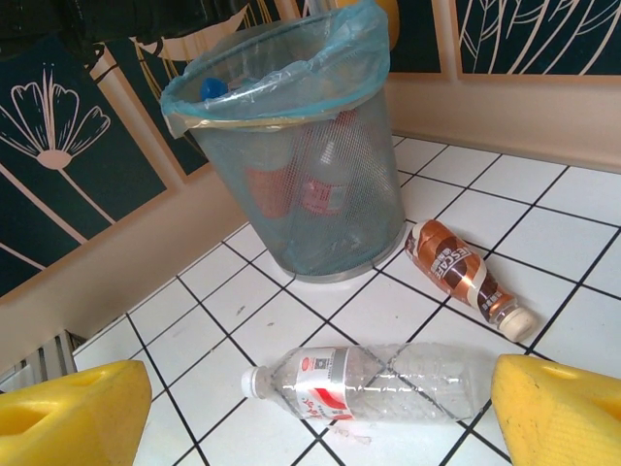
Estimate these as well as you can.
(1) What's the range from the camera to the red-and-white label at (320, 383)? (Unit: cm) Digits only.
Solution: 34.9
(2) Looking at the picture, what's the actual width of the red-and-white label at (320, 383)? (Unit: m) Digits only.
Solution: 0.046
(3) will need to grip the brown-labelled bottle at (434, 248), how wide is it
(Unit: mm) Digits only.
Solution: 47
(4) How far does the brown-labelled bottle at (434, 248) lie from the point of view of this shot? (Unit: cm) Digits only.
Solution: 43.4
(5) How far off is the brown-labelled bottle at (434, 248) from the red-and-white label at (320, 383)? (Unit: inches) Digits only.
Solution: 7.8
